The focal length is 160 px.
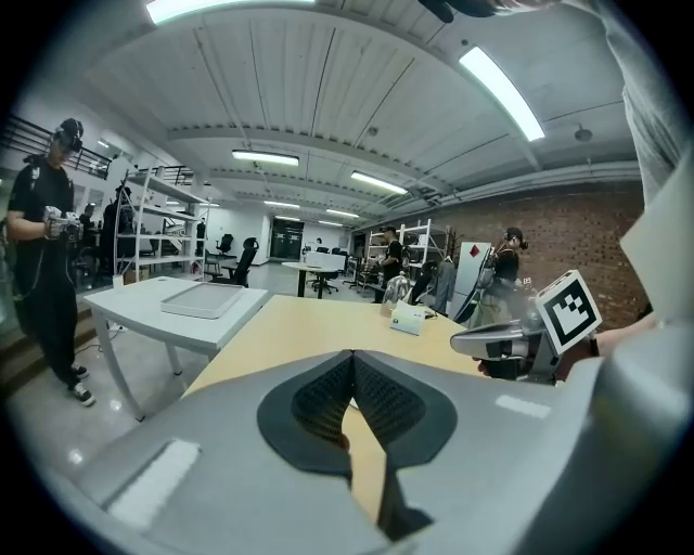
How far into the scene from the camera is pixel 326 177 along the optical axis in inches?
144.25

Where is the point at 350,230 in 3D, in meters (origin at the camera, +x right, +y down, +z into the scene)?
(0.021, -1.498, 5.580)

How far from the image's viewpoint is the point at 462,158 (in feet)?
6.684

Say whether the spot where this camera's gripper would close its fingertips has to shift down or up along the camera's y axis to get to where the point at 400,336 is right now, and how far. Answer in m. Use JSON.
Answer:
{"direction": "down", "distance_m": 0.194}

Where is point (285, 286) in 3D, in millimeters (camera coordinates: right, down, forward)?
(-1627, 337, 3973)

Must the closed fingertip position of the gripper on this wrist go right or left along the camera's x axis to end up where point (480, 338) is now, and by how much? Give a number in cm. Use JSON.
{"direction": "right", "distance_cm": 15.5}

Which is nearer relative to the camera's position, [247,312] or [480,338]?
[480,338]

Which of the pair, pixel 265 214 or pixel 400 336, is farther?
pixel 265 214

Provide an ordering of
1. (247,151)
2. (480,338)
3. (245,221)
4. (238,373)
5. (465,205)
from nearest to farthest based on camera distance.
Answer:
(480,338), (238,373), (247,151), (465,205), (245,221)

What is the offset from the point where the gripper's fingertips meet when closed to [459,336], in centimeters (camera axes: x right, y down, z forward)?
(14.5, 3.6, 8.7)

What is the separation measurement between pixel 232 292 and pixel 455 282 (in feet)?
9.603

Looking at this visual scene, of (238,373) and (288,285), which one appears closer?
(238,373)

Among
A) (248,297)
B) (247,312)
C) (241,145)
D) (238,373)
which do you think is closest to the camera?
(238,373)

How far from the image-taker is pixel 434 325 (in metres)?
0.743

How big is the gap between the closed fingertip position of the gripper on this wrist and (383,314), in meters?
0.749

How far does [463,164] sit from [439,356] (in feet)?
10.458

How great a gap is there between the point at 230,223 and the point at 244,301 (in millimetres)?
5591

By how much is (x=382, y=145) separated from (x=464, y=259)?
2269 millimetres

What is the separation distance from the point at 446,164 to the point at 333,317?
10.415ft

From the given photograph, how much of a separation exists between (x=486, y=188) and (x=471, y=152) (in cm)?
64.0

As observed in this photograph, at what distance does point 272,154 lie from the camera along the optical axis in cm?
217.5

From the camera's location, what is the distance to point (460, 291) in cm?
236.9

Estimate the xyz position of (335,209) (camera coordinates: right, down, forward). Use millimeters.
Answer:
(-476, -2081, 5137)

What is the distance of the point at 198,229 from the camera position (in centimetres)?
301.3

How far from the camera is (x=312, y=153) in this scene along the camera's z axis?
2651mm

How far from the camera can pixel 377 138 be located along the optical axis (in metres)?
2.062

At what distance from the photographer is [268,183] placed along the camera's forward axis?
380.3 cm
